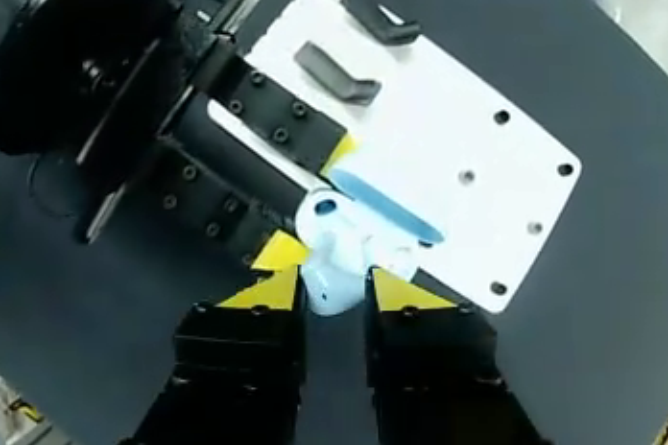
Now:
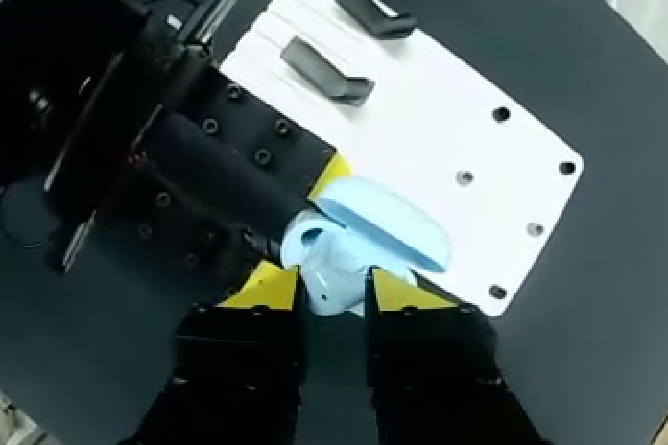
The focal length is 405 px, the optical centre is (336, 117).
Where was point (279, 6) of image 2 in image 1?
[292, 13]
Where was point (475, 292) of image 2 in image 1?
[476, 289]
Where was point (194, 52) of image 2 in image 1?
[224, 41]
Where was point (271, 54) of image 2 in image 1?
[285, 58]
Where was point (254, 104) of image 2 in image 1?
[274, 89]
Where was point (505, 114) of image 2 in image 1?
[506, 117]
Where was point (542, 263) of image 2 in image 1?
[541, 262]
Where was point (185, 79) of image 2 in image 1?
[214, 64]
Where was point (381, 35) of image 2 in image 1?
[388, 41]
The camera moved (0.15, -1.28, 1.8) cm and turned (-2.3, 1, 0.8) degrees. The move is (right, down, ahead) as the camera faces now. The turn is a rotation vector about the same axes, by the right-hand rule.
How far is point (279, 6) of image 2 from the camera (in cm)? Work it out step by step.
In image 1: (292, 13)
Lens distortion: small
With the camera's turn undone = (292, 13) rotated by (2.3, -1, -0.8) degrees = (283, -4)
Disparity in y = -4 - 6 = -10 px
Pixels from centre = -4 - 117 = -121 px
Depth = (focal length * move down - pixels from centre * move ahead) / disparity = (405 * (-1.28) - (-121) * 1.8) / (-10) = (-518.4 - (-217.8)) / (-10) = -300.6 / (-10) = 30.1 cm
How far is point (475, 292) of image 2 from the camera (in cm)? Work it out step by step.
In image 1: (476, 289)
Lens distortion: too large to triangulate
Depth by eye ≈ 28.9 cm
